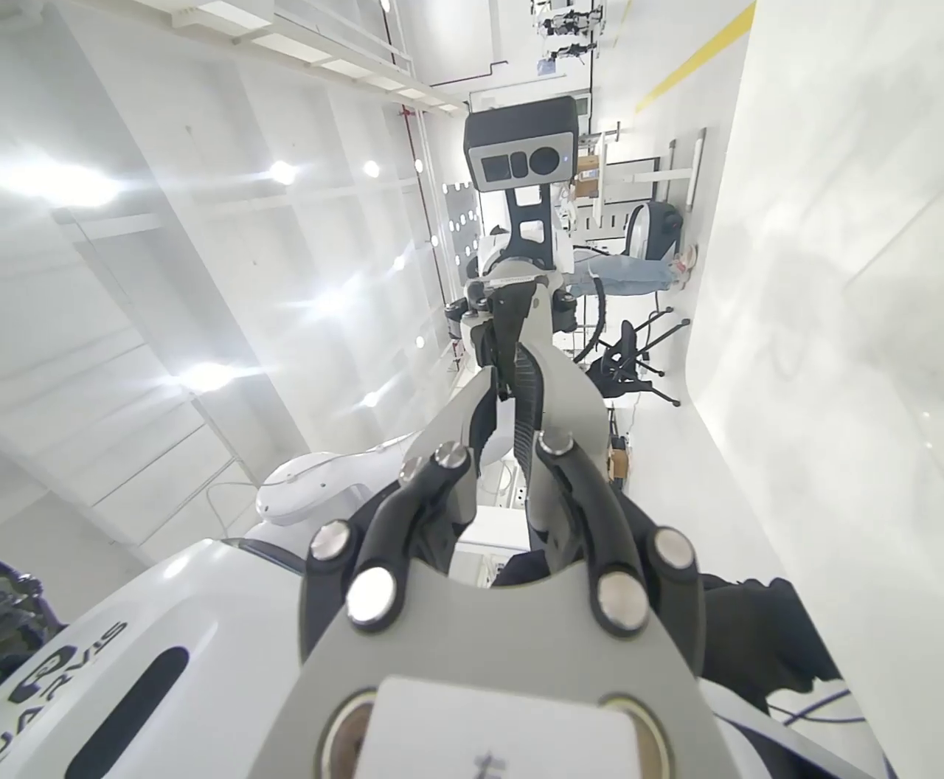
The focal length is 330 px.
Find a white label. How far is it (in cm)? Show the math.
Pixel: (428, 729)
Opposite edges: (369, 727), (633, 727)
Apparent size = 633 - 369 = 264 px
Real size ~ 3.7 cm
Distance from the camera = focal length * real size / apparent size = 330 * 3.7 / 264 = 4.6 cm
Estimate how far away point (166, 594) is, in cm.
29.8
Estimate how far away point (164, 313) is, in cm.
353.5
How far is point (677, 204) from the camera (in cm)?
264.7
